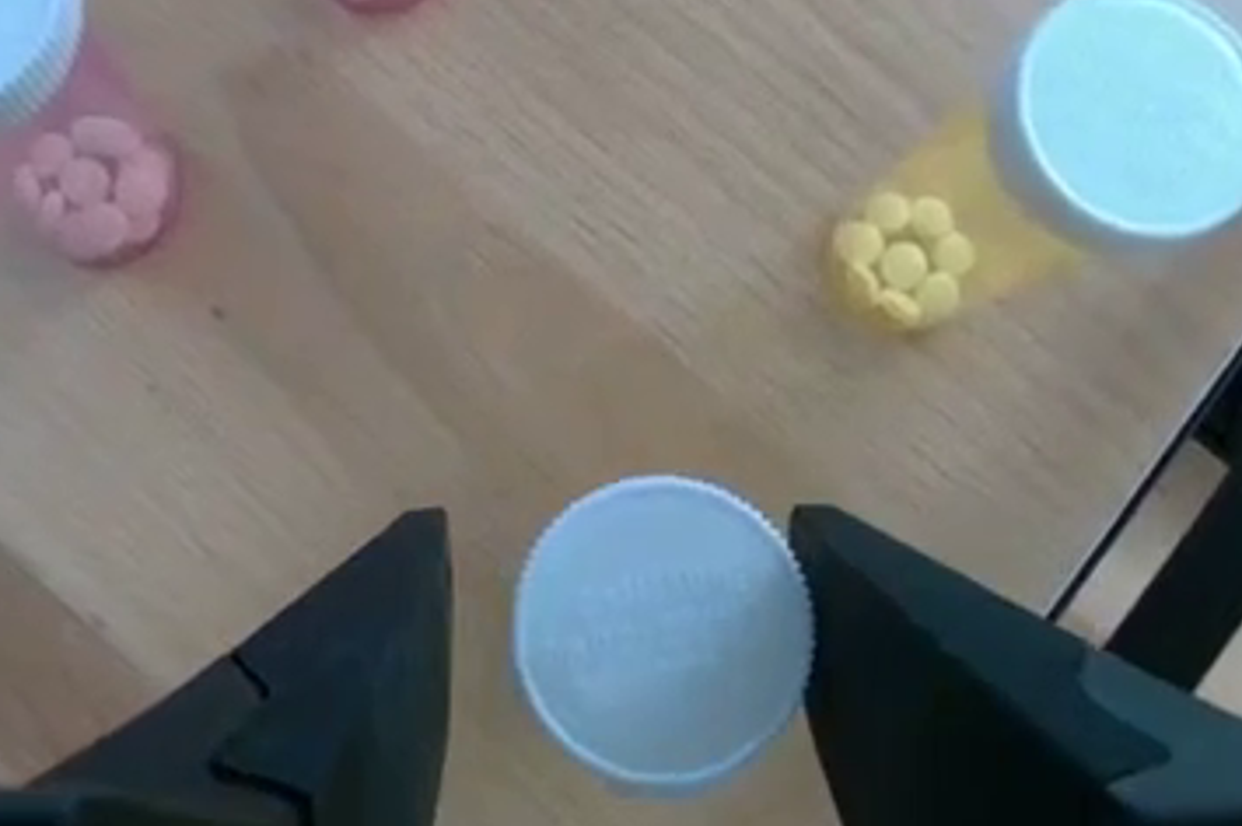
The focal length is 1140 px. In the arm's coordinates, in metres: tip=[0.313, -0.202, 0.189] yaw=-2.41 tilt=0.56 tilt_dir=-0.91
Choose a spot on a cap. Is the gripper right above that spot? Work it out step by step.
Cap: at (659, 596)
Going straight down, the gripper lands at: (639, 550)
Error right in the image ≈ -0.001 m
Error up in the image ≈ -0.004 m
Image right, in the arm's axes = (cos(yaw), sin(yaw)) = (cos(-2.41), sin(-2.41)) = (-0.744, -0.668)
Image up, in the arm's axes = (-sin(yaw), cos(yaw)) = (0.668, -0.744)
Move = error right * image right + error up * image up = -0.001 * (-0.744, -0.668) + (-0.004) * (0.668, -0.744) = (-0.002, 0.004) m
Target = tip + move = (0.313, -0.202) + (-0.002, 0.004) = (0.311, -0.198) m
Length of the move = sqrt((-0.002)^2 + 0.004^2) = 0.004 m
Lined up (within 0.02 m)? 0.004 < 0.02, so yes
